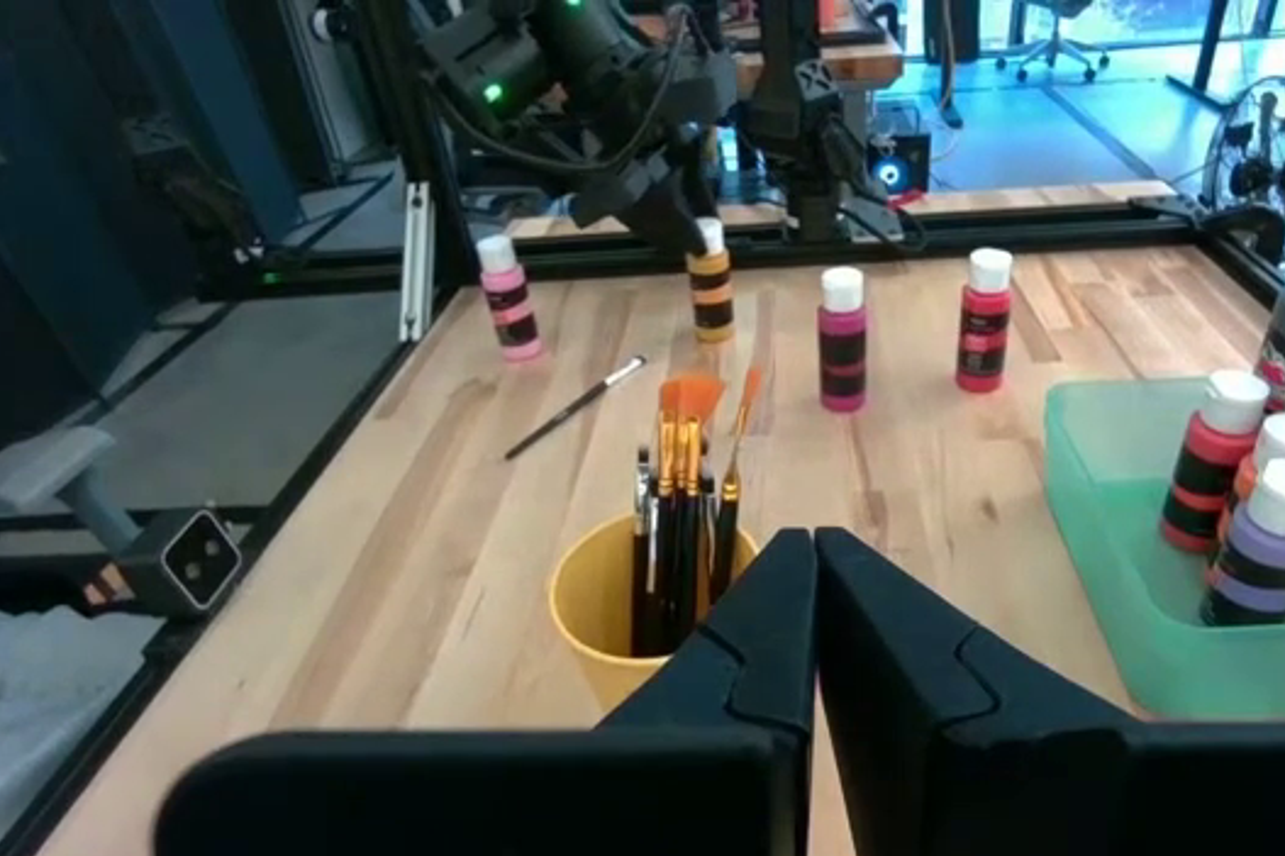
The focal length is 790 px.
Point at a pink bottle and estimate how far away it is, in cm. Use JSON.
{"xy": [503, 281], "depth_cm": 62.1}
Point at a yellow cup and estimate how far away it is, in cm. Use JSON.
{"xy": [591, 581], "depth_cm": 32.1}
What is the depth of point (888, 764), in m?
0.073
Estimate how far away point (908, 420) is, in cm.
55.1
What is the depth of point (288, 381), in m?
2.360
